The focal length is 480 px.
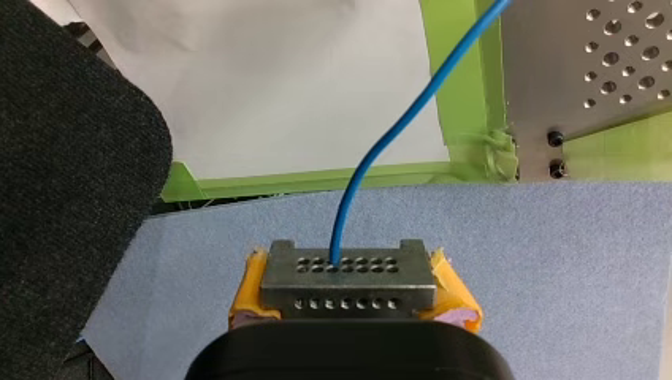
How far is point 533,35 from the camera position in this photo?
28.1cm

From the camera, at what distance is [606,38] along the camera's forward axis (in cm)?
27.3

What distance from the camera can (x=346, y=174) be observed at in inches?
16.24

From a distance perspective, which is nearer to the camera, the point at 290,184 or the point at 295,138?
the point at 295,138

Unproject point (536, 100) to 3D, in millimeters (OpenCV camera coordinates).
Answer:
(129, -67, 312)

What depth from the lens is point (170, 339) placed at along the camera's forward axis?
0.573 m

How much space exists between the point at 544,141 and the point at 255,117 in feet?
0.713

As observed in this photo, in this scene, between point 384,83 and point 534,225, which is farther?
point 534,225

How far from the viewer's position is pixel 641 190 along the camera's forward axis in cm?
39.3

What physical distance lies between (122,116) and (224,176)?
0.099 metres

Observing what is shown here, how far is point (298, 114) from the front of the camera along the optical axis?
1.217 feet

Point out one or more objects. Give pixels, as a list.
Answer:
- blue cable [373,159]

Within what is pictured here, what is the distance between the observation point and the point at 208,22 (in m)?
0.333

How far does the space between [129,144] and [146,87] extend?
0.051 m

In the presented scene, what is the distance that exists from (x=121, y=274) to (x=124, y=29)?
0.274m

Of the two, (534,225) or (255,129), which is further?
(534,225)

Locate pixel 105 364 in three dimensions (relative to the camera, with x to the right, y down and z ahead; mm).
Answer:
(-302, 210, 622)

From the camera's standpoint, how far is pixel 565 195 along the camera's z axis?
0.404 m
